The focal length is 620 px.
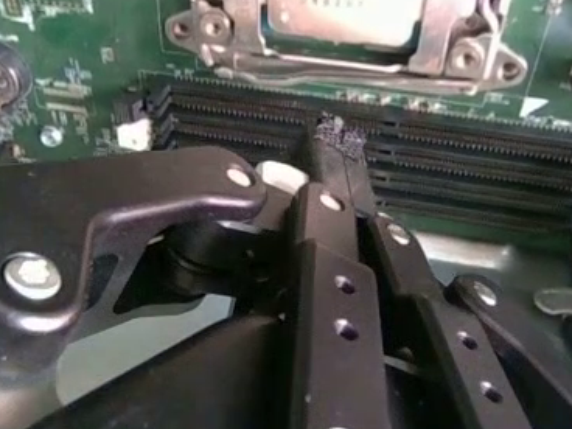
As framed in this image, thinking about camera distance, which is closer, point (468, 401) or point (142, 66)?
point (468, 401)

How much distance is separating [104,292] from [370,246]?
0.170ft

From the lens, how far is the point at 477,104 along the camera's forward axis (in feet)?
0.579

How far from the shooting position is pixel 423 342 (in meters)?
0.094

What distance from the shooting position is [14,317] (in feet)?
0.216

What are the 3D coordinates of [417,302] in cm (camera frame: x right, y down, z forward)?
(2.1, 1.4, 10.1)

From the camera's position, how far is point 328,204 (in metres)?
0.122

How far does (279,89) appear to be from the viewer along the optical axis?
185mm

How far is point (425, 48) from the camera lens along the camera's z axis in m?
0.161

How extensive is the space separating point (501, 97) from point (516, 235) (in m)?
0.053

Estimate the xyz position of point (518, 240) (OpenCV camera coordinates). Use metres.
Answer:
(0.077, 0.008, 0.206)

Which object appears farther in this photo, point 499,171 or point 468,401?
point 499,171

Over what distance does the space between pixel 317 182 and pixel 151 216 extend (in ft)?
0.161

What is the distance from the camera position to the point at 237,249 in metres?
0.111

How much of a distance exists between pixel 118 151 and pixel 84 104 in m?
0.020

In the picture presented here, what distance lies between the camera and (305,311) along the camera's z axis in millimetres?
84

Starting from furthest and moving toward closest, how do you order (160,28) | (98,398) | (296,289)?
(160,28) → (296,289) → (98,398)

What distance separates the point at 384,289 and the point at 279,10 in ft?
0.286

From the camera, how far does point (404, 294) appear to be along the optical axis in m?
0.104

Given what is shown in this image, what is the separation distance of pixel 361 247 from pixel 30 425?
0.241 ft

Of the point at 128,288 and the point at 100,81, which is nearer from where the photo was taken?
the point at 128,288

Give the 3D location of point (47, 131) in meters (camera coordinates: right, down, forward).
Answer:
(-0.085, -0.030, 0.216)

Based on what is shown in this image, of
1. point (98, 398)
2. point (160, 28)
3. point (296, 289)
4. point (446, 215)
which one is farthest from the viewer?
point (446, 215)
